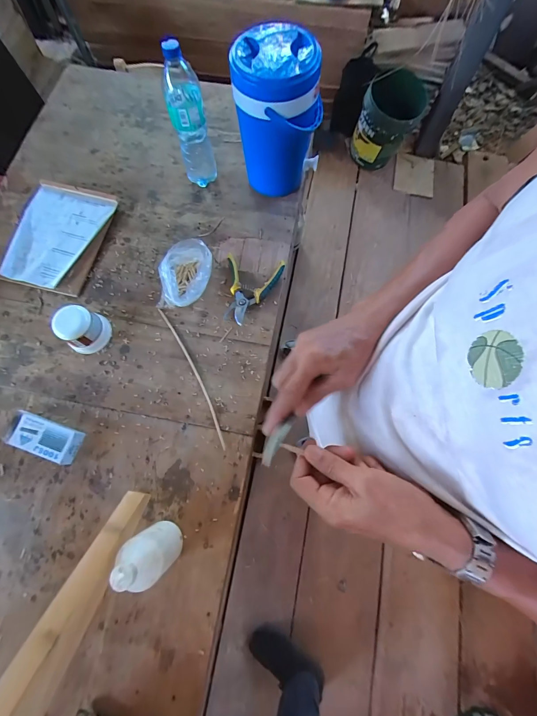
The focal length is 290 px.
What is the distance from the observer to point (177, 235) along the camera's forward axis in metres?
0.75

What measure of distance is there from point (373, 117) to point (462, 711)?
2.63 meters

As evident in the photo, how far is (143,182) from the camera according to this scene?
0.79m

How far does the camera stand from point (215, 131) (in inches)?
33.65

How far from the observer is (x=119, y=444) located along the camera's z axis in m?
0.61

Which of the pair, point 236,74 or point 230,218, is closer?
point 236,74

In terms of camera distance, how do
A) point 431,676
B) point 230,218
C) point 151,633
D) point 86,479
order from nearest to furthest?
point 151,633, point 86,479, point 230,218, point 431,676

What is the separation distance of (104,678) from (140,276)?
0.77m

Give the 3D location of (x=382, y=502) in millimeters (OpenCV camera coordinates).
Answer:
(95, 120, 246)

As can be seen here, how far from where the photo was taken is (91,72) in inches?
35.75

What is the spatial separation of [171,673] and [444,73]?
2719 millimetres

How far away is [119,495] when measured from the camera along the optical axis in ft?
1.89

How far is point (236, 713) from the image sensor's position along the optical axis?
1.04 meters

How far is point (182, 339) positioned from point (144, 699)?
0.63m

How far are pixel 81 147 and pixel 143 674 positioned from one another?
1209 millimetres

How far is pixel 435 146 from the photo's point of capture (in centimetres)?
194.4

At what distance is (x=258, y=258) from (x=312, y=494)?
0.58 metres

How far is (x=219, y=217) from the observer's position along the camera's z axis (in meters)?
0.77

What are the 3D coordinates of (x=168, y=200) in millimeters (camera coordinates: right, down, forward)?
(-261, -411, 770)

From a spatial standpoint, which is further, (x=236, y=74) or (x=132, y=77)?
(x=132, y=77)

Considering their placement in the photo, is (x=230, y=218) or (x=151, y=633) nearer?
(x=151, y=633)

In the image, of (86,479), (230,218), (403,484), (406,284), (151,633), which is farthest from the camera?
(230,218)

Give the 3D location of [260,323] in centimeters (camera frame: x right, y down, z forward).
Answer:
(-1.8, -8.0, 67.6)
